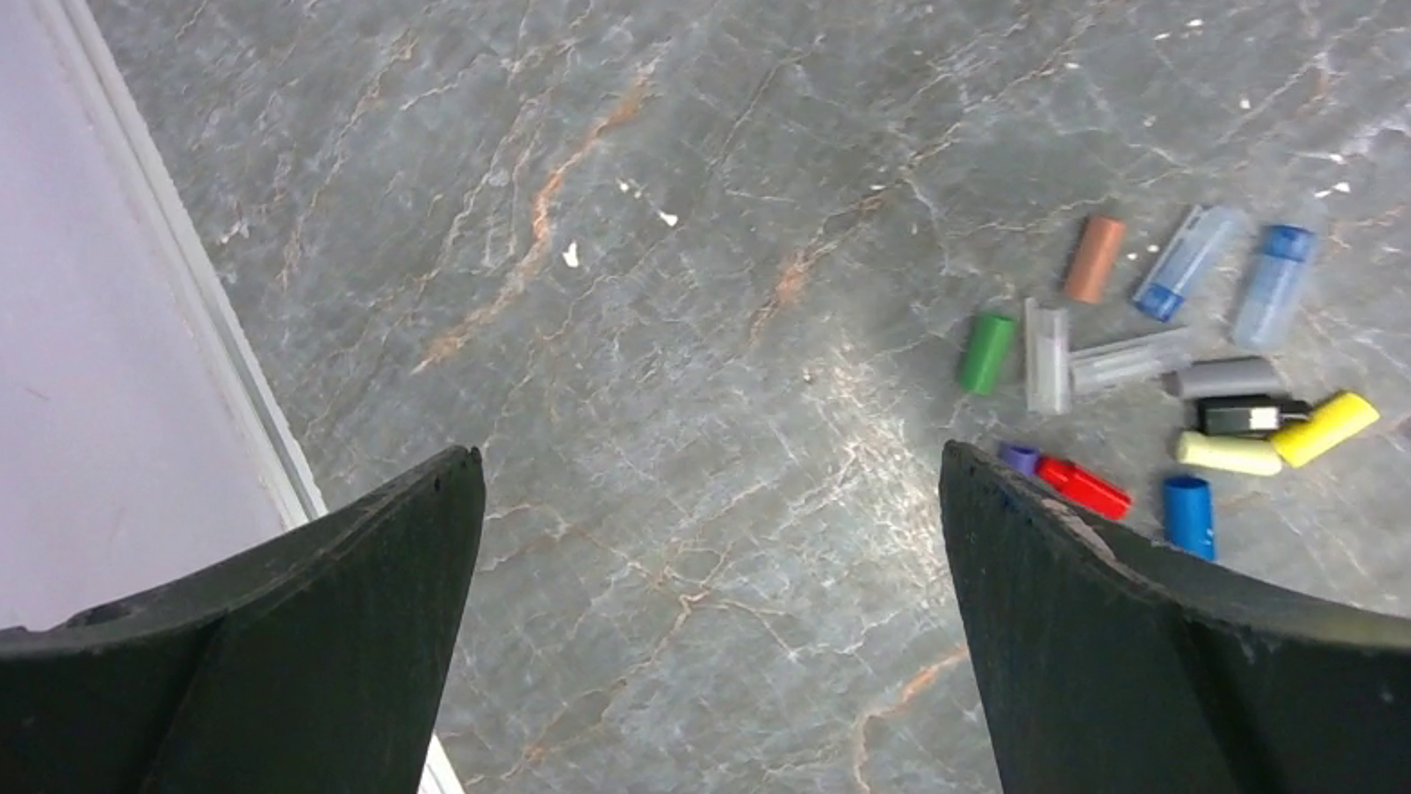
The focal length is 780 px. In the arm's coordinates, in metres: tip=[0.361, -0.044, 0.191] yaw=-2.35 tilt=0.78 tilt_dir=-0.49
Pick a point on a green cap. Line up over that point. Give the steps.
Green cap: pixel (991, 325)
Going straight down, the gripper lands at: (833, 349)
Gap right in the picture ≈ 0.060 m
Gap up in the picture ≈ 0.012 m
Picture right, in the arm's axes = (cos(yaw), sin(yaw)) = (cos(-2.35), sin(-2.35)) = (-0.703, -0.711)
Picture up, in the arm's axes = (-sin(yaw), cos(yaw)) = (0.711, -0.703)
Move = gap right * picture right + gap up * picture up = 0.060 * (-0.703, -0.711) + 0.012 * (0.711, -0.703) = (-0.034, -0.051) m
New position = tip + move = (0.361, -0.044) + (-0.034, -0.051) = (0.327, -0.095) m
Distance to move = sqrt((-0.034)^2 + (-0.051)^2) = 0.061 m
Lined up to begin with (within 0.02 m)? 0.061 >= 0.02, so no
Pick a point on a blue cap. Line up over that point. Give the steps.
Blue cap: pixel (1188, 491)
Going straight down, the gripper lands at: (833, 349)
Gap right in the picture ≈ 0.131 m
Gap up in the picture ≈ -0.048 m
Picture right, in the arm's axes = (cos(yaw), sin(yaw)) = (cos(-2.35), sin(-2.35)) = (-0.703, -0.711)
Picture up, in the arm's axes = (-sin(yaw), cos(yaw)) = (0.711, -0.703)
Move = gap right * picture right + gap up * picture up = 0.131 * (-0.703, -0.711) + (-0.048) * (0.711, -0.703) = (-0.126, -0.059) m
New position = tip + move = (0.361, -0.044) + (-0.126, -0.059) = (0.235, -0.103) m
Distance to move = sqrt((-0.126)^2 + (-0.059)^2) = 0.139 m
Lined up to begin with (within 0.02 m)? 0.139 >= 0.02, so no
